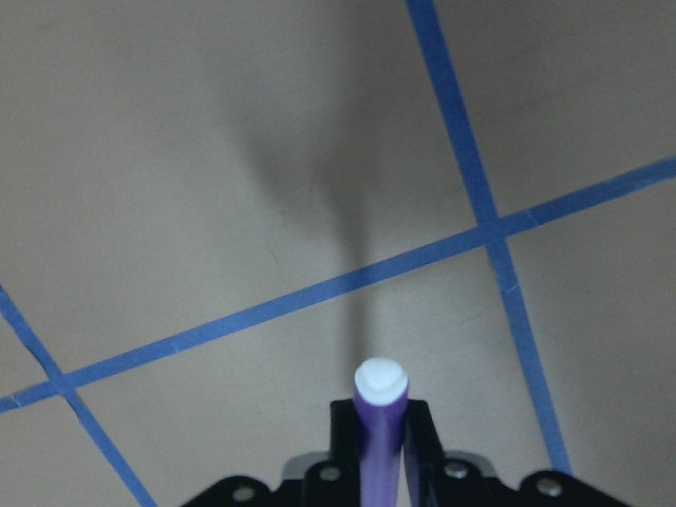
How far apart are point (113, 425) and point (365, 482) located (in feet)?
0.73

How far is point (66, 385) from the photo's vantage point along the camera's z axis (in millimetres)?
270

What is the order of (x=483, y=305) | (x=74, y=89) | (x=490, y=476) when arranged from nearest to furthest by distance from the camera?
(x=490, y=476) → (x=74, y=89) → (x=483, y=305)

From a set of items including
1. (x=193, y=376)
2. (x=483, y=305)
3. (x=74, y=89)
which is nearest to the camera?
(x=74, y=89)

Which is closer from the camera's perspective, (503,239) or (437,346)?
(503,239)

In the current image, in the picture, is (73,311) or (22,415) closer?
(73,311)

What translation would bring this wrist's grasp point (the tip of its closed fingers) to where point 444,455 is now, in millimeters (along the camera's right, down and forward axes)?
(12, -9, -42)

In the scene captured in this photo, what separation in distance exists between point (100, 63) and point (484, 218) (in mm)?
181

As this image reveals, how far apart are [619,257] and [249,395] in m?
0.20

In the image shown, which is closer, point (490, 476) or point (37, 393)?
point (490, 476)

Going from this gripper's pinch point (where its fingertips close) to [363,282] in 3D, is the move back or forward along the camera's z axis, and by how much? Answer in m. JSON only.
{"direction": "forward", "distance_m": 0.081}

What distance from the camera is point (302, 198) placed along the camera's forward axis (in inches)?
8.90

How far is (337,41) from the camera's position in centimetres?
20.1

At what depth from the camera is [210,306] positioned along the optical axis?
249 mm

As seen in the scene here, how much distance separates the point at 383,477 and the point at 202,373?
0.573 feet

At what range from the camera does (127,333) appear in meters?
0.26

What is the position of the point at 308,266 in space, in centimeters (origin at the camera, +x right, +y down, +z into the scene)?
(-1.6, 0.5, 23.9)

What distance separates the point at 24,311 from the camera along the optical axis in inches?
9.94

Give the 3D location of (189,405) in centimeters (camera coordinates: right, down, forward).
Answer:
(-8.4, 8.3, 27.2)

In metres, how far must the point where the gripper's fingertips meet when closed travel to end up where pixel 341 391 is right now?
0.11

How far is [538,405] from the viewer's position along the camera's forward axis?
0.27m

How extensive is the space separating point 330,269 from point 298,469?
130mm

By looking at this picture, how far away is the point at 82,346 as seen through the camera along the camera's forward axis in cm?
26.0

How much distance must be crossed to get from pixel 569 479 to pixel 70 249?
0.758ft

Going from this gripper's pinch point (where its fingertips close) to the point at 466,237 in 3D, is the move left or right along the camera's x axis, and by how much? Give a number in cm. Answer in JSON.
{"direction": "right", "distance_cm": 4.7}

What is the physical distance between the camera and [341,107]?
21.1 cm

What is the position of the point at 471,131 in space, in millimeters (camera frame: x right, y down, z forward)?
(57, -54, 213)
